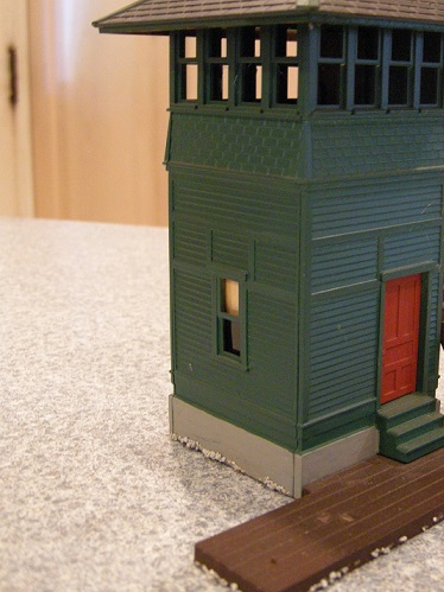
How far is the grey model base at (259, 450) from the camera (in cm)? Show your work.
Opposite edges: (169, 422), (377, 454)
True size ≈ 4.4 cm
Size in pixels = √((377 − 169)² + (454 − 422)²) = 210 px
Focal length ≈ 840 px
Distance = focal length × true size ÷ size in pixels = 840 × 4.4 ÷ 210 = 17.6 cm
